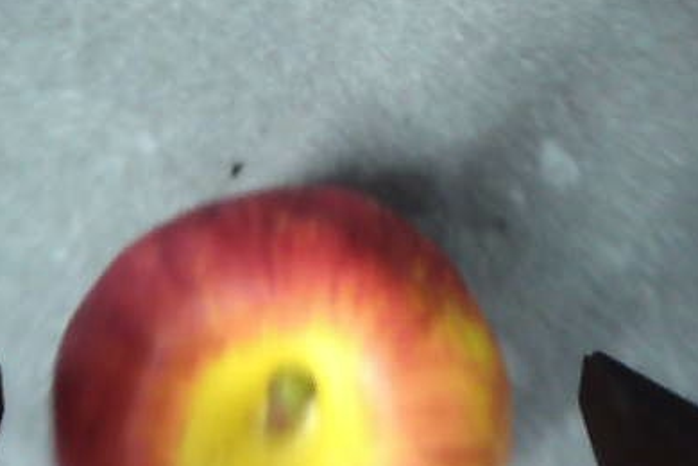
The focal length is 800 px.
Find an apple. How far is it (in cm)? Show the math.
Position in the image: (283, 386)
Endpoints: (54, 403), (507, 403)
Size in the image = 507 − 54 = 453 px
True size ≈ 6.6 cm
Depth = focal length × true size ÷ size in the image = 800 × 6.6 ÷ 453 = 11.7 cm
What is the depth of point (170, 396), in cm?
11.1
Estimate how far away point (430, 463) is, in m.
0.11
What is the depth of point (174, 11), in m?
0.18
